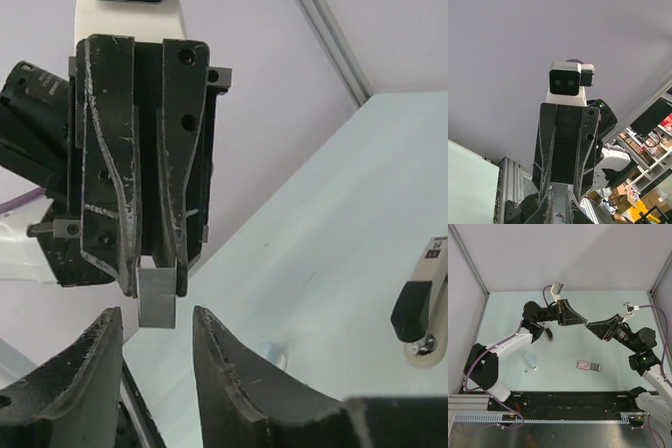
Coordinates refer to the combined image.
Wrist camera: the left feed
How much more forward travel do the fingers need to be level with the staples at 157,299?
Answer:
1.0 cm
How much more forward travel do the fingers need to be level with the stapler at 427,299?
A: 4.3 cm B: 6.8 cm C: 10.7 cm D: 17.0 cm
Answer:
D: 17.0 cm
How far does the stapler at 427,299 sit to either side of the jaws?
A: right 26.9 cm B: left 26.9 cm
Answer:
A: right 26.9 cm
